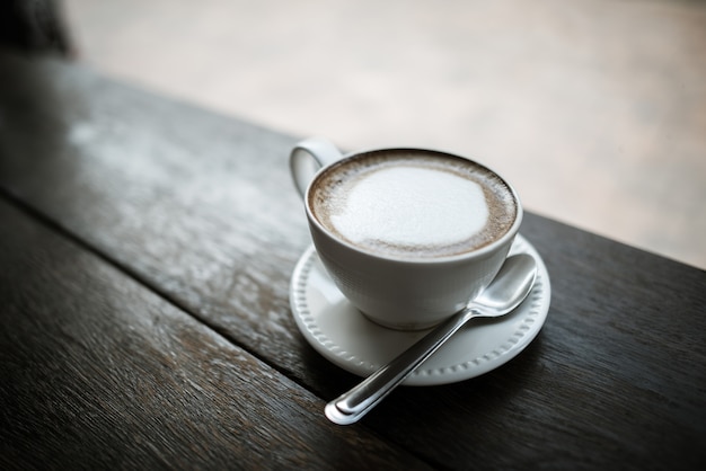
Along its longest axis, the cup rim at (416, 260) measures 103mm.
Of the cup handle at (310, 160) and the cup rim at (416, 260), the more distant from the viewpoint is the cup handle.
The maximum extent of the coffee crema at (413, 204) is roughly 109mm.
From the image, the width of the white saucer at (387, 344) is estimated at 123mm.
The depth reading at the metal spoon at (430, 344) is 426mm.
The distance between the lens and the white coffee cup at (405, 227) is 437mm.
